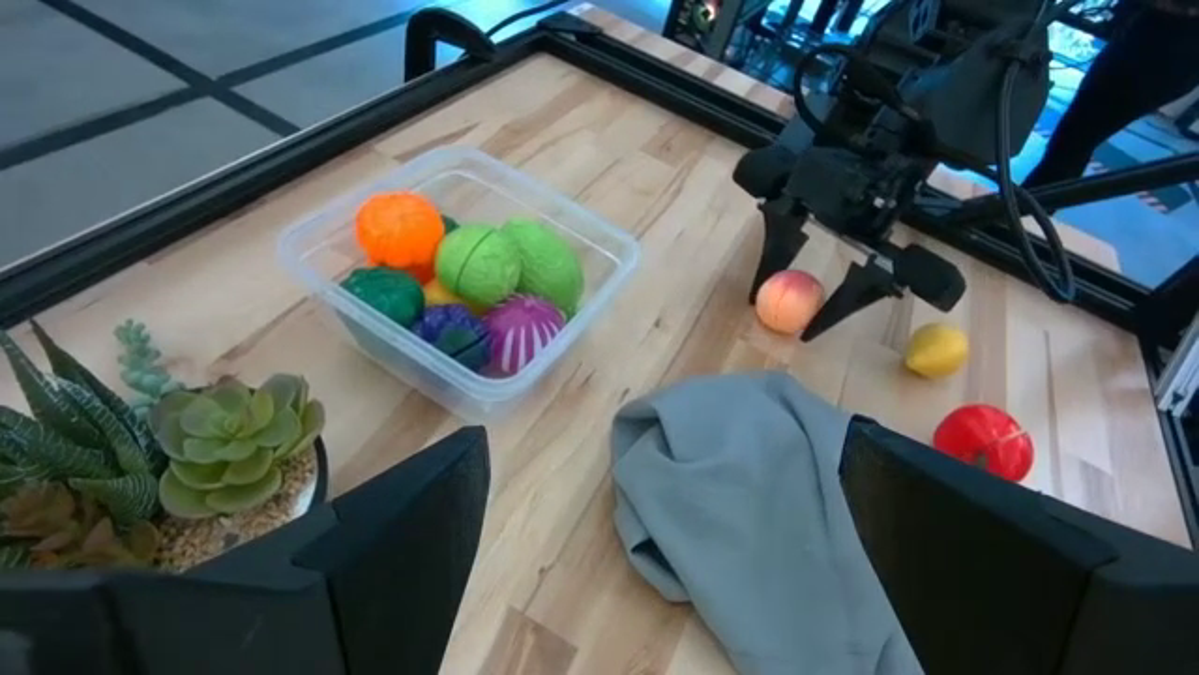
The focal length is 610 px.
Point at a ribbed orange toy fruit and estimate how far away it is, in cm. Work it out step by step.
Position in the image: (398, 224)
Edge pixels: (356, 232), (443, 232)
Span in the image = 443 - 356 = 87 px
Physical span ≈ 5.1 cm
Distance from the camera = focal length * physical span / span in the image = 610 * 5.1 / 87 = 35.8 cm
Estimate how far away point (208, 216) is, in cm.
41.8
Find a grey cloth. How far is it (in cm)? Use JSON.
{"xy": [735, 522], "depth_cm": 32.0}
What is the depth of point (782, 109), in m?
0.761
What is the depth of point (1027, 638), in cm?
6.5
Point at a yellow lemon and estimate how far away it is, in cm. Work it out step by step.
Position in the image: (939, 347)
Edge pixels: (910, 346), (967, 357)
Span in the image = sqrt((967 - 910)^2 + (357 - 346)^2) = 58 px
Physical span ≈ 4.5 cm
Distance from the camera = focal length * physical span / span in the image = 610 * 4.5 / 58 = 47.3 cm
